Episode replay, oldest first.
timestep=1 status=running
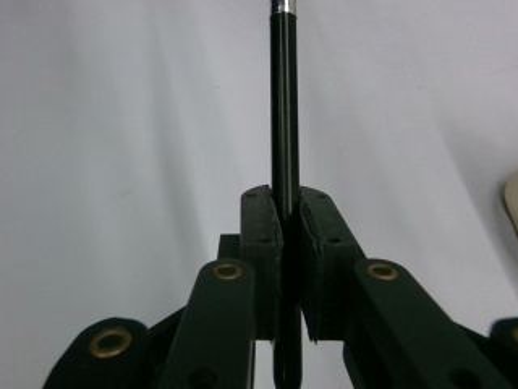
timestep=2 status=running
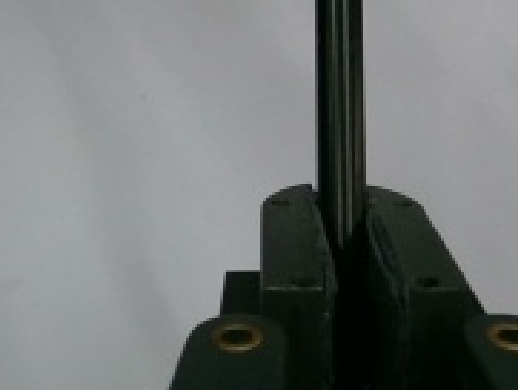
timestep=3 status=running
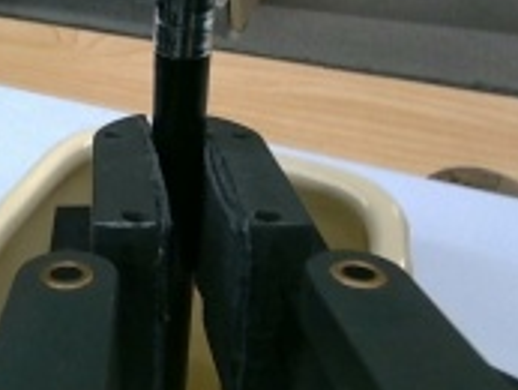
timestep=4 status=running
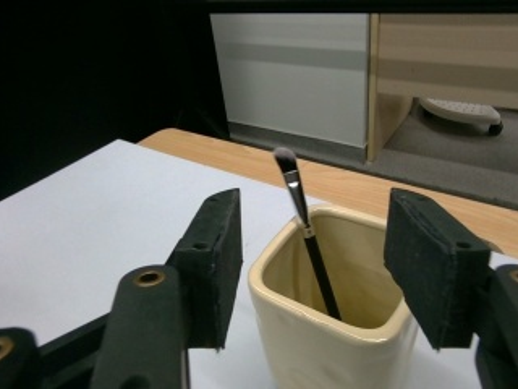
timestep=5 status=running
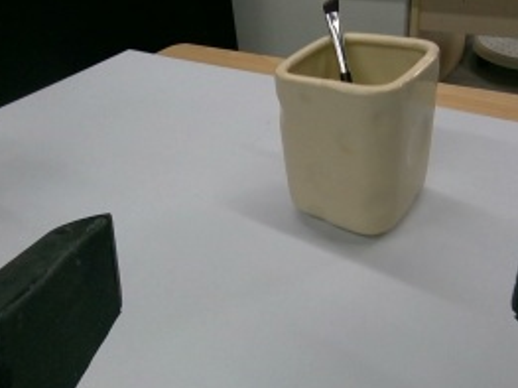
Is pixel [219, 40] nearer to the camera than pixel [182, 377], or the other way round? Pixel [182, 377]
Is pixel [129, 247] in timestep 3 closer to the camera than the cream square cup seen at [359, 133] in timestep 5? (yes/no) Yes
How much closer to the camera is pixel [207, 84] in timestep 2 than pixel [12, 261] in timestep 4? 0.147 metres
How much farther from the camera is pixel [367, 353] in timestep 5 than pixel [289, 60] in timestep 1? 0.129 metres
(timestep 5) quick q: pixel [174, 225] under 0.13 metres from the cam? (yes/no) No
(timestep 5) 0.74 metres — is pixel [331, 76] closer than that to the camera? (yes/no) Yes
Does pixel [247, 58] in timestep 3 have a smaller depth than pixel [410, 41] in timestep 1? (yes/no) No
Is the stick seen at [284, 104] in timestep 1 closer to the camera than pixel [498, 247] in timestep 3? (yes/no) Yes
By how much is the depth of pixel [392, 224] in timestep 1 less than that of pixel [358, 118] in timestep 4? 1.248 metres
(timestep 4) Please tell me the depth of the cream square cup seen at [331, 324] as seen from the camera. 0.150 metres
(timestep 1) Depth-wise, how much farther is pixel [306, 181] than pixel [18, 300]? 0.059 metres
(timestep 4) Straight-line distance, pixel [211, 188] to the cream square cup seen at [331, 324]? 0.315 metres
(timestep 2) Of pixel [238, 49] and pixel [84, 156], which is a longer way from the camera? Pixel [238, 49]
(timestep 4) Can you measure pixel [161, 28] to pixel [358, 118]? 0.850 metres
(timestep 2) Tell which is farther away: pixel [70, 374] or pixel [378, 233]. Pixel [70, 374]
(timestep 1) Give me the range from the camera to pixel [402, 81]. 0.250 metres
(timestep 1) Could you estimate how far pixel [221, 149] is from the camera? 0.192 metres
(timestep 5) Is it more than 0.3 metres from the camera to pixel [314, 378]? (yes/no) No
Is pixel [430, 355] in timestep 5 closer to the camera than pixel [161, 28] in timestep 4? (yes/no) Yes
